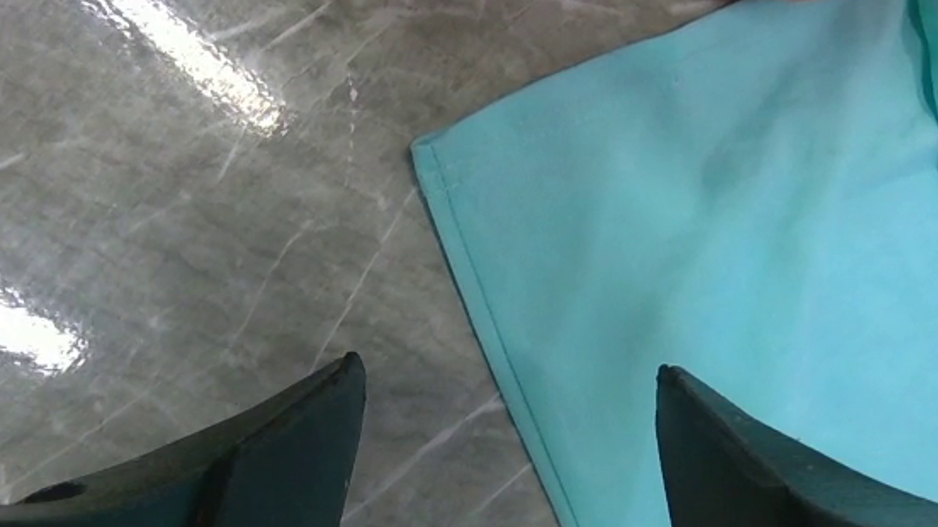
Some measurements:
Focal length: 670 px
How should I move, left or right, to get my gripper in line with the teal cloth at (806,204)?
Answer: right
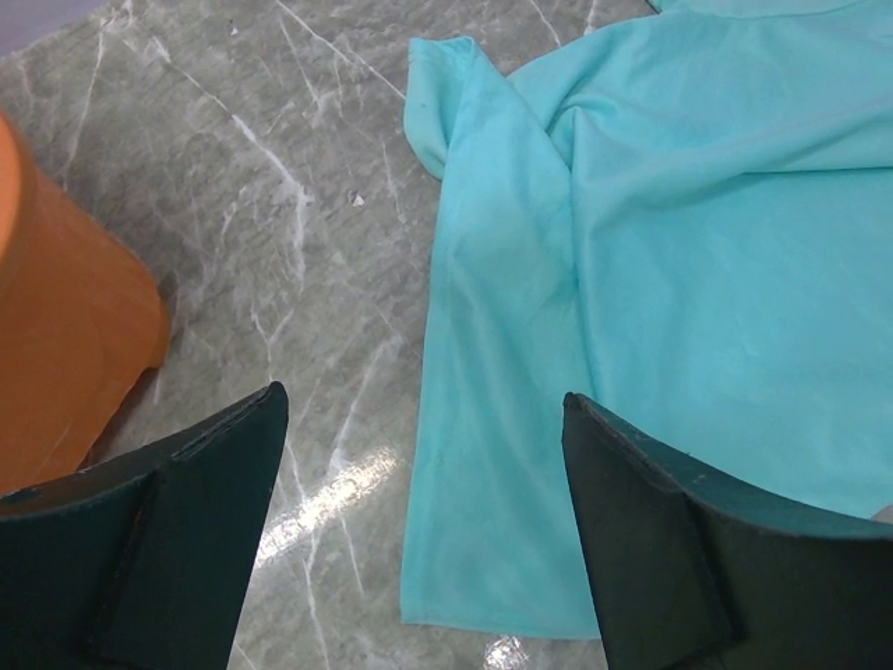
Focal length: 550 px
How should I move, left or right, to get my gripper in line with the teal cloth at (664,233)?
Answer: right
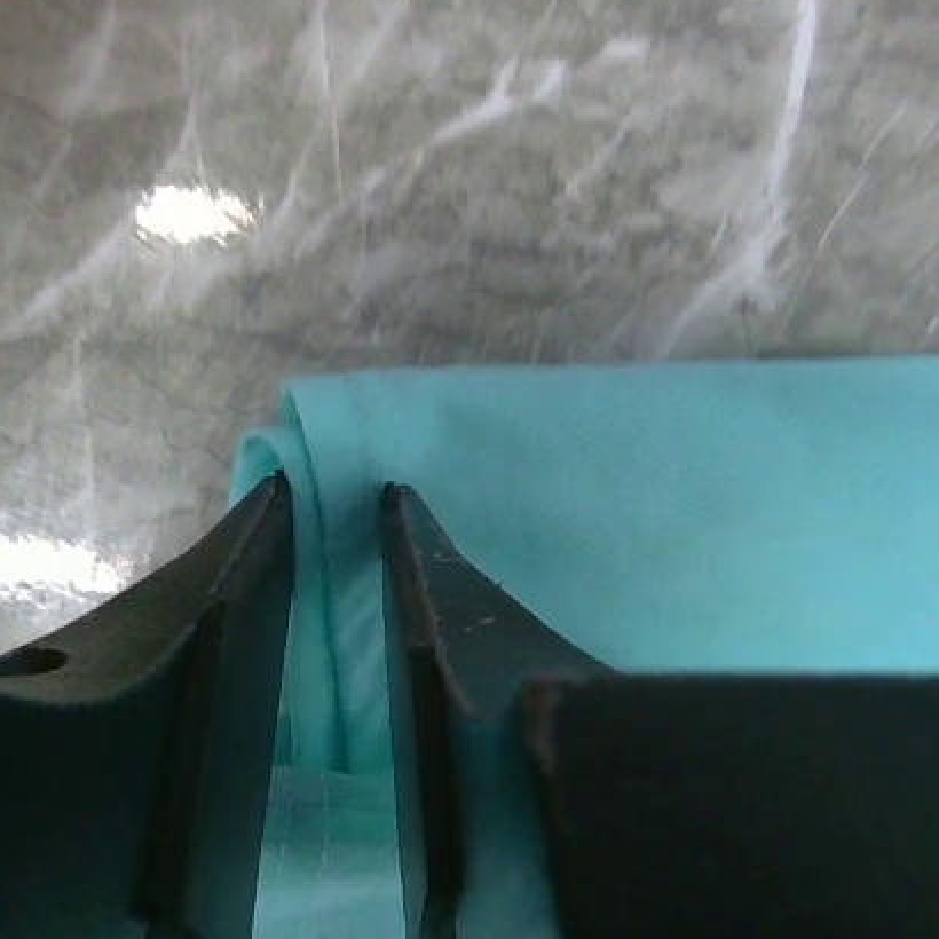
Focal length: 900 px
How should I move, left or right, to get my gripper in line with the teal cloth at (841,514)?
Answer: right
